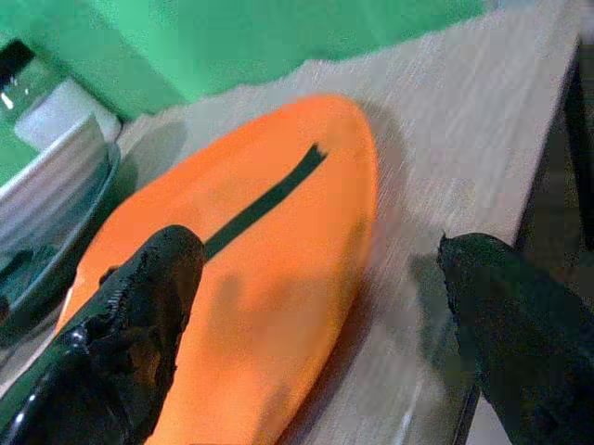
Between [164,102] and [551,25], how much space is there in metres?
0.37

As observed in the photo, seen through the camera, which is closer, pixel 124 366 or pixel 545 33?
pixel 124 366

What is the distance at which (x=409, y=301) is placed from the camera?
118 millimetres

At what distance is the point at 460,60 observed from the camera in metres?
0.17

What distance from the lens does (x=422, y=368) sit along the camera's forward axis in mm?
104

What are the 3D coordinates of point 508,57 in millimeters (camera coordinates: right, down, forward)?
(88, -66, 155)

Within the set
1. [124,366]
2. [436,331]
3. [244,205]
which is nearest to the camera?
[124,366]

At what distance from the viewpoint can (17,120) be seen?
1.544ft

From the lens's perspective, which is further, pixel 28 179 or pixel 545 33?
pixel 28 179

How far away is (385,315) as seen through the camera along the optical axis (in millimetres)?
120

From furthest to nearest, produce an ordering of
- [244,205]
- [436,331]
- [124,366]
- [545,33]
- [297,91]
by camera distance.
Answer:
[297,91] > [244,205] > [545,33] > [436,331] > [124,366]

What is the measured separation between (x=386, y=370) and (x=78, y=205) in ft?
0.95

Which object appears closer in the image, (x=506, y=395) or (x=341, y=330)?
(x=506, y=395)

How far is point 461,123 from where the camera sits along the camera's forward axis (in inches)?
5.87

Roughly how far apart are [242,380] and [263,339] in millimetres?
15

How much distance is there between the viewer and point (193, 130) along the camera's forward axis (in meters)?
0.34

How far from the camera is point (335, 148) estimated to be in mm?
170

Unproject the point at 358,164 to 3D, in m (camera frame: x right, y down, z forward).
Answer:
(0.026, -0.021, 0.153)

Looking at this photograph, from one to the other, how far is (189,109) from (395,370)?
341mm

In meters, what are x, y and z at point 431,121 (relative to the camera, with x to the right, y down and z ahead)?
(0.058, -0.041, 0.161)

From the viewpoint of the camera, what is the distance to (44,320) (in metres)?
0.28

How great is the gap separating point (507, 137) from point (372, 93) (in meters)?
0.09

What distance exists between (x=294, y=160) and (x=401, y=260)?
0.274ft
